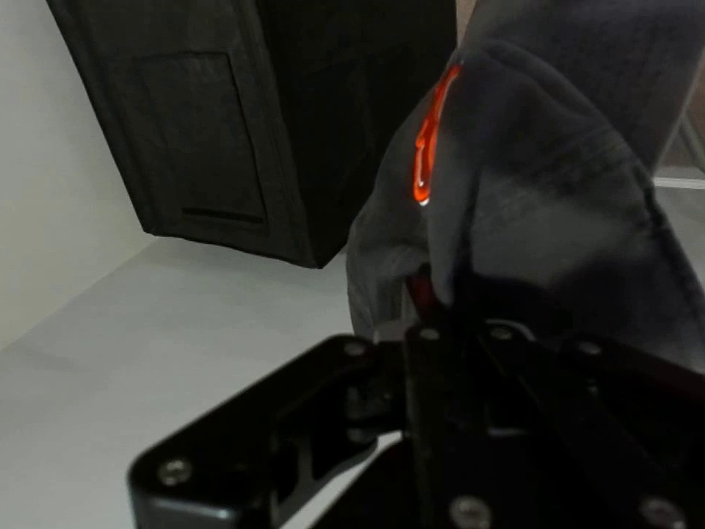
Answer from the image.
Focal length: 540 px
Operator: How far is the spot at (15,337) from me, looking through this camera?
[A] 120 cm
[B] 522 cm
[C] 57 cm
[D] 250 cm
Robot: A
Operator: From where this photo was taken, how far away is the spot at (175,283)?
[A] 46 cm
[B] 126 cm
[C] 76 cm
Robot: B
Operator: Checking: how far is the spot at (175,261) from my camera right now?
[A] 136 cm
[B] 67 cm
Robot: A
